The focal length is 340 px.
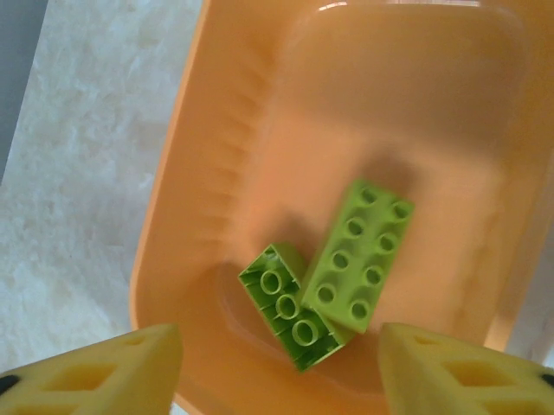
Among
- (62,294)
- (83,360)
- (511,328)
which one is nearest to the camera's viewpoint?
(83,360)

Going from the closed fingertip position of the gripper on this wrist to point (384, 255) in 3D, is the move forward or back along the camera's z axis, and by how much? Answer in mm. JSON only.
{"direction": "forward", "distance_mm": 65}

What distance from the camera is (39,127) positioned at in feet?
1.183

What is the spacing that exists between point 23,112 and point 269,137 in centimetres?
32.6

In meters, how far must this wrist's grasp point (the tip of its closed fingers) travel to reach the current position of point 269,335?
0.124

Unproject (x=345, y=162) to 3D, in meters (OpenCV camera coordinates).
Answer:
(0.040, -0.028, 0.197)

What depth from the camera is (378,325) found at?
18.3 cm

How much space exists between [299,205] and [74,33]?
312mm

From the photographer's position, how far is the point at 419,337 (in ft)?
0.261

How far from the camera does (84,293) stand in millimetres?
306

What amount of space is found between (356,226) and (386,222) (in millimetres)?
14

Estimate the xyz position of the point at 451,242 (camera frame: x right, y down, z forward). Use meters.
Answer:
(0.087, 0.016, 0.169)

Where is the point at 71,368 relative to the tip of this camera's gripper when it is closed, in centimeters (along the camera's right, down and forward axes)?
(-4.2, -0.3, -2.5)

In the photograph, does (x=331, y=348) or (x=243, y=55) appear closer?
(x=331, y=348)

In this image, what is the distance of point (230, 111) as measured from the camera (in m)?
0.201

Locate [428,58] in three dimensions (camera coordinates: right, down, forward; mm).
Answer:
(80, -81, 178)

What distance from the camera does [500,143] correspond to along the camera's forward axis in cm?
16.1

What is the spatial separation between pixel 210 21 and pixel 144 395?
170 millimetres

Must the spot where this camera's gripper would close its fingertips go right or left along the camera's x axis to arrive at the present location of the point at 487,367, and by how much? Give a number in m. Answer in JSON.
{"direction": "right", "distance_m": 0.042}

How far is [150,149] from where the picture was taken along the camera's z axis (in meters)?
0.278

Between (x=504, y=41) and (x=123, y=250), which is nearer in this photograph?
(x=504, y=41)

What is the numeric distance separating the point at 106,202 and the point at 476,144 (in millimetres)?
284

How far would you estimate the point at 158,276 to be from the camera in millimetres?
193

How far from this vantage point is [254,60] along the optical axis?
0.201 meters

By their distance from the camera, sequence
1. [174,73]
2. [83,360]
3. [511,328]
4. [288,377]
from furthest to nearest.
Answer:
[174,73] → [288,377] → [511,328] → [83,360]

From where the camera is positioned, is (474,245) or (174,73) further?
(174,73)
